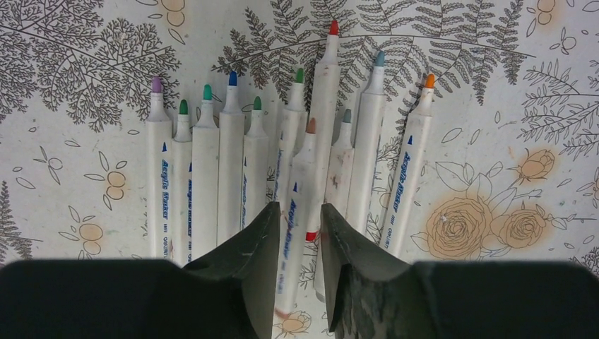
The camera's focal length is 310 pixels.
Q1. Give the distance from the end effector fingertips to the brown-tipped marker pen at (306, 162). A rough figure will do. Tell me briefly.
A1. Around 24 mm to the brown-tipped marker pen at (306, 162).

